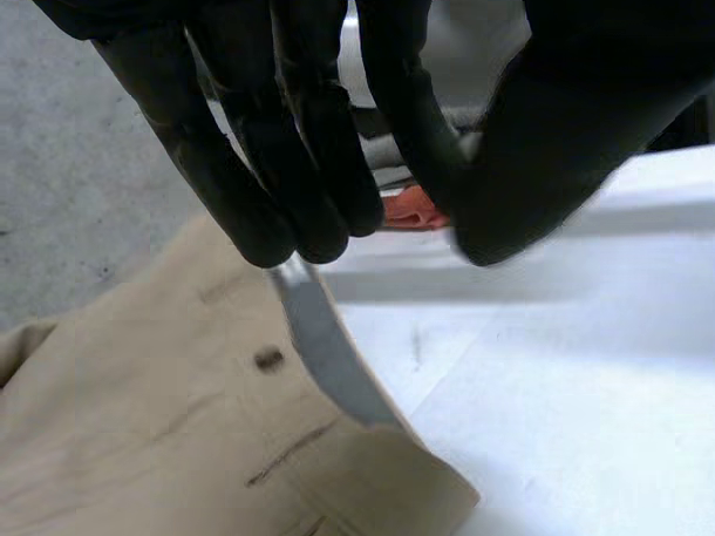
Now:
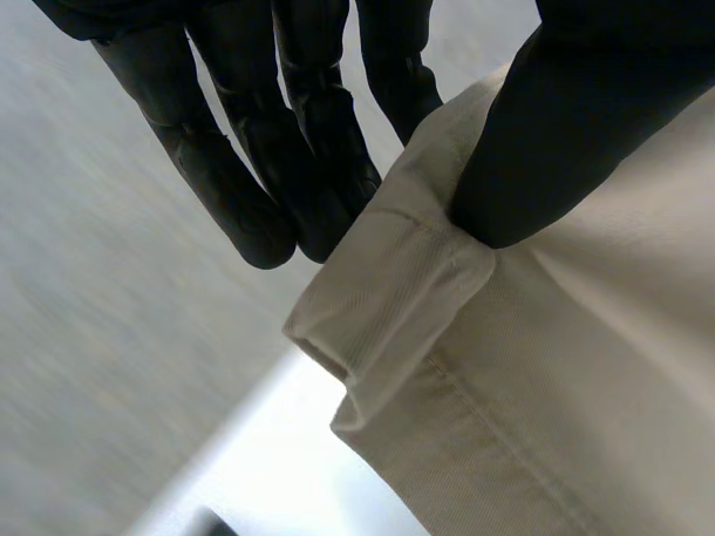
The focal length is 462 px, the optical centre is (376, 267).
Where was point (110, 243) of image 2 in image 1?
out of view
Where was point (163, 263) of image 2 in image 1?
out of view
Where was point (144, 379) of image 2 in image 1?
out of view
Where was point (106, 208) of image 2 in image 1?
out of view
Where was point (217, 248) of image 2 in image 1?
out of view
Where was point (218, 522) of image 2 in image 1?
out of view
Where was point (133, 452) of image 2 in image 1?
out of view
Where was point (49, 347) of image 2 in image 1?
out of view
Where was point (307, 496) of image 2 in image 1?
out of view
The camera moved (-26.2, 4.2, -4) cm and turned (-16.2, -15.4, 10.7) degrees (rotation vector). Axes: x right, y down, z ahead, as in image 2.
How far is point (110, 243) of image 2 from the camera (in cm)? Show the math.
Same point in image 1: out of view, so can't triangulate
Depth by eye ≈ 53.1 cm
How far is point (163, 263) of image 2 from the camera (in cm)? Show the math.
Same point in image 1: out of view, so can't triangulate
Depth by eye ≈ 56.3 cm
